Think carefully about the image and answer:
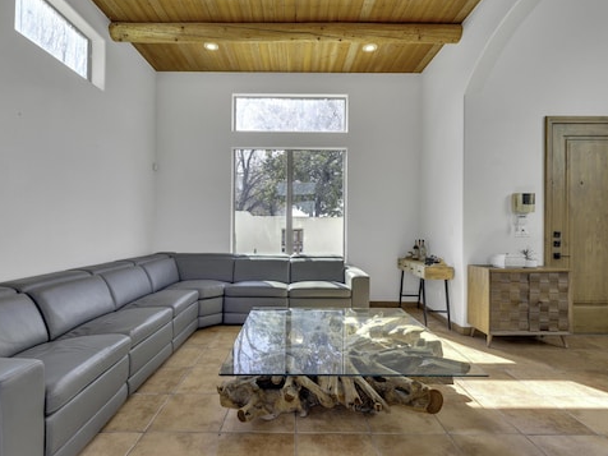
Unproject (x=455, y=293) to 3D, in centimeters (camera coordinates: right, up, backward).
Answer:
(171, -74, -419)

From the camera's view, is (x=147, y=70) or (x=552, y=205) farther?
(x=147, y=70)

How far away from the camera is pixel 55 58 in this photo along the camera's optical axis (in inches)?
119

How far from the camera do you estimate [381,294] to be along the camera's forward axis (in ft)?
17.2

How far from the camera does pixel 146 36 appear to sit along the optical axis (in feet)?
13.2

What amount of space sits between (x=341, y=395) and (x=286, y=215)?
340 centimetres

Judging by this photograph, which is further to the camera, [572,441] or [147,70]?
[147,70]

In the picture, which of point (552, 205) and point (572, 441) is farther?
point (552, 205)

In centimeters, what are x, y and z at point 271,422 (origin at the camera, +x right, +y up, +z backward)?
(-19, -113, -215)

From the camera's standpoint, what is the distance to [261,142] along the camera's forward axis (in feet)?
17.3

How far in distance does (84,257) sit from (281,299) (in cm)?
205

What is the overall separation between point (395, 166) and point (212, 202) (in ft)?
8.74

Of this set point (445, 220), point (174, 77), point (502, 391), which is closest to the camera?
point (502, 391)

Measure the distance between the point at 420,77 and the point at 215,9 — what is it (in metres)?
2.99

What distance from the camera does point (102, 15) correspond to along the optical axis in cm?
383

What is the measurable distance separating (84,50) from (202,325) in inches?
121

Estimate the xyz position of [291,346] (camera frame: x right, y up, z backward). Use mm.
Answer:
(-77, -734, -2281)

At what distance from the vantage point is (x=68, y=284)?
2.67 metres

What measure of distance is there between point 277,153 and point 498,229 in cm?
302

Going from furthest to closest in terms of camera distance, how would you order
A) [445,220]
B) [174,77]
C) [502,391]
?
[174,77] → [445,220] → [502,391]

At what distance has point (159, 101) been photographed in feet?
17.2

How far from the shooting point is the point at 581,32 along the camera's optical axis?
397 centimetres

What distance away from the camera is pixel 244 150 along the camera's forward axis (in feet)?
17.4
